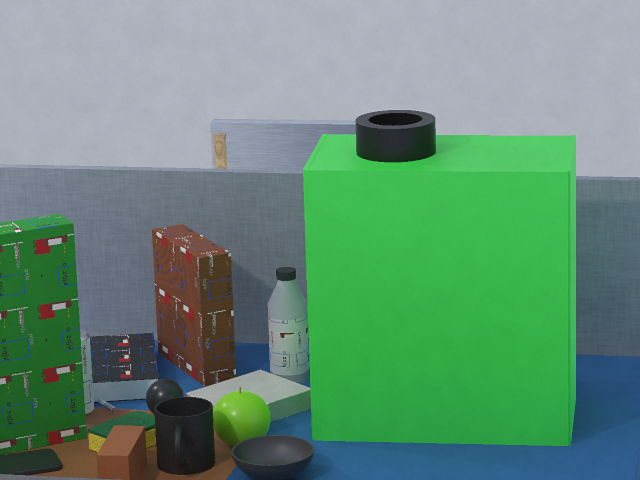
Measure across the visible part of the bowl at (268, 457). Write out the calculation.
Real size ≈ 10.9 cm
Edges: (232, 457), (312, 457)
Size in pixels = 312 - 232 = 80 px
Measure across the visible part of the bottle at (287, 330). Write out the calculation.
Real size ≈ 17.2 cm
Edges: (286, 267), (289, 379)
Size in pixels = √((289 - 286)² + (379 - 267)²) = 112 px
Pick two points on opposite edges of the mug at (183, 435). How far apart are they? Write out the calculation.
Real size ≈ 7.9 cm
Edges: (156, 437), (213, 434)
Size in pixels = √((213 - 156)² + (437 - 434)²) = 57 px
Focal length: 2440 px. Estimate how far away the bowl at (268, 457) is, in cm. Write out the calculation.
Depth = focal length × real size / size in pixels = 2440 × 10.9 / 80 = 332.4 cm
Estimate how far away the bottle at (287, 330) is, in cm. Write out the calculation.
Depth = focal length × real size / size in pixels = 2440 × 17.2 / 112 = 374.7 cm
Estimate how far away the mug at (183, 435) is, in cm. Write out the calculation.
Depth = focal length × real size / size in pixels = 2440 × 7.9 / 57 = 338.2 cm
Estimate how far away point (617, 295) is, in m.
3.81
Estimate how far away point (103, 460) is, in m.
3.29
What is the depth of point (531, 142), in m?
3.47
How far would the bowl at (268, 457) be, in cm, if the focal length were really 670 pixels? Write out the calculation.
Depth = focal length × real size / size in pixels = 670 × 10.9 / 80 = 91.3 cm
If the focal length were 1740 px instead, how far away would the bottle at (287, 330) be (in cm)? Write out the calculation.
Depth = focal length × real size / size in pixels = 1740 × 17.2 / 112 = 267.2 cm
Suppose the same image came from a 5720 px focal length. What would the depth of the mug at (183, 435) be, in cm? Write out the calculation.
Depth = focal length × real size / size in pixels = 5720 × 7.9 / 57 = 792.8 cm
